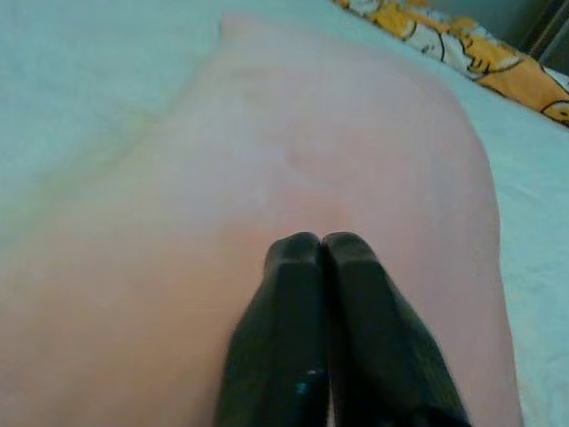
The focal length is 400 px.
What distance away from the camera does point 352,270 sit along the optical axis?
0.07m

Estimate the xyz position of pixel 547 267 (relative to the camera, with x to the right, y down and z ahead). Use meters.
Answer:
(0.285, 0.059, 0.428)

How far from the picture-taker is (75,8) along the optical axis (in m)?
0.57

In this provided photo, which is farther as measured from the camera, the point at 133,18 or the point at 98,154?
the point at 133,18

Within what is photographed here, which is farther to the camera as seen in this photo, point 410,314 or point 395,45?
point 395,45

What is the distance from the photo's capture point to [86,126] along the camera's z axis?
1.228 feet

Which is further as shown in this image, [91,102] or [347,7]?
[347,7]

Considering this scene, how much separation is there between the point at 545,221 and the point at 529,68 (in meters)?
0.54

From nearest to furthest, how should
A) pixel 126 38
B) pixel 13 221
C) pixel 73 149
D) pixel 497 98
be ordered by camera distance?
1. pixel 13 221
2. pixel 73 149
3. pixel 126 38
4. pixel 497 98

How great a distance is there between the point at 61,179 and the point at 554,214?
577 mm

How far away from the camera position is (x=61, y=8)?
556mm

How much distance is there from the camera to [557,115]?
855mm

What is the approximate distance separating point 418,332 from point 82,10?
674 mm

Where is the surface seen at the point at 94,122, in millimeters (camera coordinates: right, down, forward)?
(-182, -87, 382)

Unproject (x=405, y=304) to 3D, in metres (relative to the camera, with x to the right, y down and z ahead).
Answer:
(0.021, 0.016, 0.070)

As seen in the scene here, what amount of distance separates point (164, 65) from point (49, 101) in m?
0.17

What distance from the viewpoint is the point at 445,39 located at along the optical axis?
0.94 metres

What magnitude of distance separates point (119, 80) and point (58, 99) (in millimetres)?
81

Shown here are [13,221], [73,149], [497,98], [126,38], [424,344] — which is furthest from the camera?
[497,98]

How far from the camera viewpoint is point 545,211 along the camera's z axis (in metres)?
0.53

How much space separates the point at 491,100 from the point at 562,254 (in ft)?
1.65

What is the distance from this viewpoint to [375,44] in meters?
0.90

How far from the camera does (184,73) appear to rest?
1.675 ft
